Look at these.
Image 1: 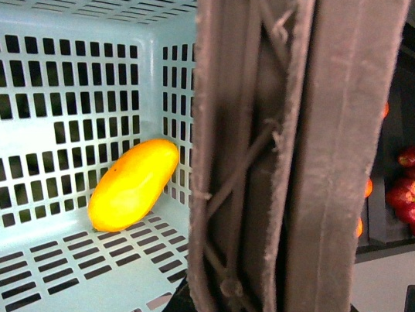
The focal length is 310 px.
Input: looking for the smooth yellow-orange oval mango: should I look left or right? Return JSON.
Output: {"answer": "left"}
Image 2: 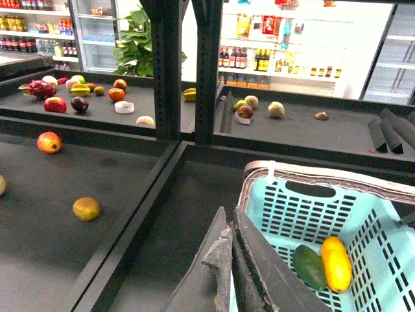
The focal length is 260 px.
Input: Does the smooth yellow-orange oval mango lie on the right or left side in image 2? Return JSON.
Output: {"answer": "right"}
